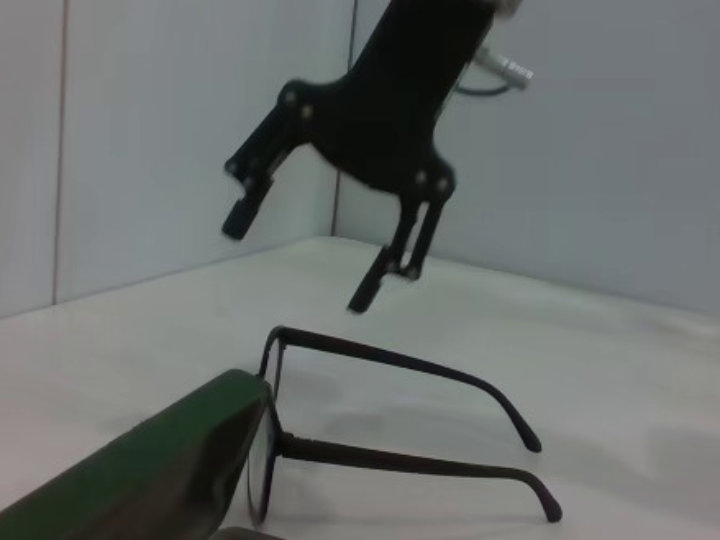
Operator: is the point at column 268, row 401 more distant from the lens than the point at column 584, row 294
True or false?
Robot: False.
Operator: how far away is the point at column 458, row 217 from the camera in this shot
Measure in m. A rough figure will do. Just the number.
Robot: 0.94
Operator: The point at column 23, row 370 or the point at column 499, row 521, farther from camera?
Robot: point at column 23, row 370
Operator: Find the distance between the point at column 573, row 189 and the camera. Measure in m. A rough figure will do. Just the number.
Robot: 0.89
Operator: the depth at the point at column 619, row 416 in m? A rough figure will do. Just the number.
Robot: 0.59
